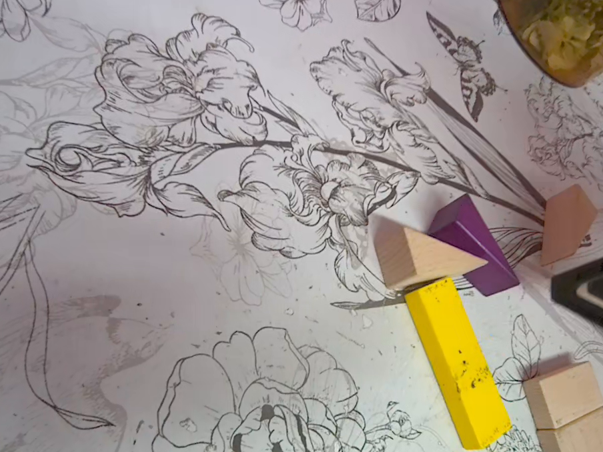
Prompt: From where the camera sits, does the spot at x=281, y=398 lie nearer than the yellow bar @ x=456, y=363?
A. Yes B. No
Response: A

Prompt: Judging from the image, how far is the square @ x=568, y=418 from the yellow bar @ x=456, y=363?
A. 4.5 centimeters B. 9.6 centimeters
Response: B

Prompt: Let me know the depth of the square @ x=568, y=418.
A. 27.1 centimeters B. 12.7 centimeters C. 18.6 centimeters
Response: A

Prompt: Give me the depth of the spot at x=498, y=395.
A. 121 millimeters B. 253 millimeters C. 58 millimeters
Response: B

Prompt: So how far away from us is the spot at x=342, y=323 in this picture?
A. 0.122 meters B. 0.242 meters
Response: B

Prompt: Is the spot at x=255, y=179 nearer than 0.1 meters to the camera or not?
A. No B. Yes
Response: A

